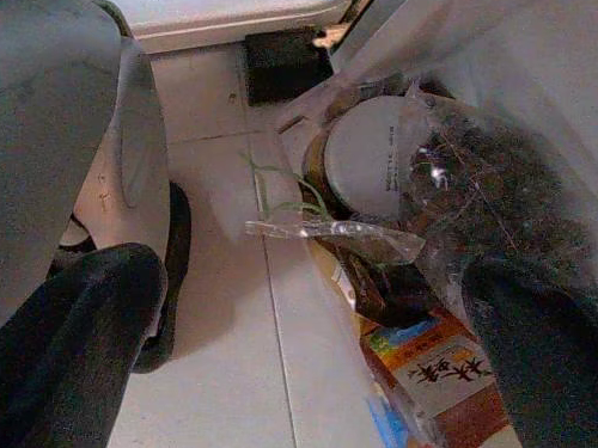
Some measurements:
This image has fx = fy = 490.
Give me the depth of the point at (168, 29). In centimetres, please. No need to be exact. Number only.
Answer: 48
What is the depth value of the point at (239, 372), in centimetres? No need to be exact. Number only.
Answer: 55
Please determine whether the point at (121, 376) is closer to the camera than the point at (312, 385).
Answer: Yes.
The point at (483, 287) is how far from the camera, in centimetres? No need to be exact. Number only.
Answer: 10
